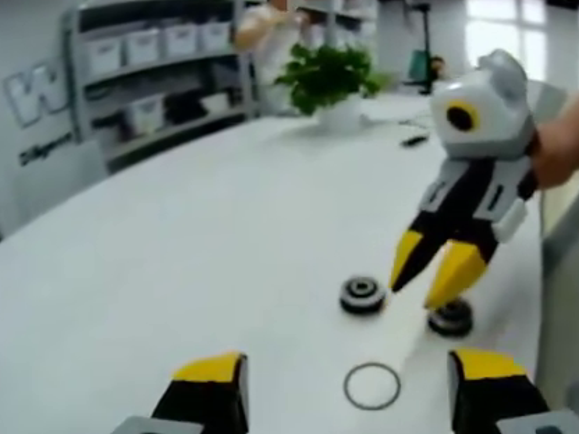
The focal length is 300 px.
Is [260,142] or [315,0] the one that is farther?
[315,0]

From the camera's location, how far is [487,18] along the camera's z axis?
3.21 metres

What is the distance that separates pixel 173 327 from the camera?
0.28 m

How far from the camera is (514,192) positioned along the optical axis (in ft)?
0.51

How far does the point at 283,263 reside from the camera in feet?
1.16

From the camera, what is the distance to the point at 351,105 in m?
0.88

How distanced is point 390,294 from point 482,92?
0.21m

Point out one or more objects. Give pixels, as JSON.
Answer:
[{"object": "ring", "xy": [370, 386]}]

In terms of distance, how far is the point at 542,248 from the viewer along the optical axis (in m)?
0.29

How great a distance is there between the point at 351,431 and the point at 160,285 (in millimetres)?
282

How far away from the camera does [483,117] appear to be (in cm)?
16.5

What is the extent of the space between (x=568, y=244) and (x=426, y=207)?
0.788 ft

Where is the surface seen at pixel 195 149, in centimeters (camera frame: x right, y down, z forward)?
(-34.6, -24.0, 101.8)

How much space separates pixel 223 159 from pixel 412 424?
0.79m

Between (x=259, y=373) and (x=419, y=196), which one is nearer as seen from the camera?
(x=259, y=373)

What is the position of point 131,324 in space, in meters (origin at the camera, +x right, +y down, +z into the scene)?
(-0.186, 0.119, 0.289)

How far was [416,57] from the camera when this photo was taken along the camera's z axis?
1.76 metres

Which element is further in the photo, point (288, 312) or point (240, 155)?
point (240, 155)
